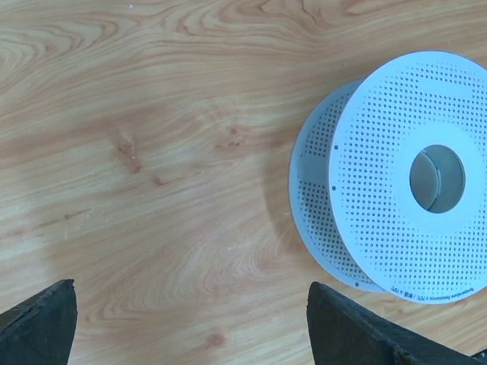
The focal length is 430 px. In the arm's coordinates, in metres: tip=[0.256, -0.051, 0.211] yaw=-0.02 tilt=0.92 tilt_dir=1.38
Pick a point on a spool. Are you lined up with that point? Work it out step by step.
Spool: at (373, 211)
Where the gripper would land if lowered straight down: (135, 264)
Error right in the picture ~ 0.172 m
Error up in the picture ~ 0.043 m
Picture right, in the arm's axes = (cos(yaw), sin(yaw)) = (cos(-0.02), sin(-0.02)) = (1.000, -0.020)
Picture up, in the arm's axes = (-sin(yaw), cos(yaw)) = (0.020, 1.000)
Move = error right * picture right + error up * picture up = 0.172 * (1.000, -0.020) + 0.043 * (0.020, 1.000) = (0.173, 0.040) m
New position = tip + move = (0.256, -0.051) + (0.173, 0.040) = (0.429, -0.011) m
Distance to move = sqrt(0.173**2 + 0.040**2) = 0.178 m
Lined up (within 0.02 m)? 0.178 >= 0.02, so no
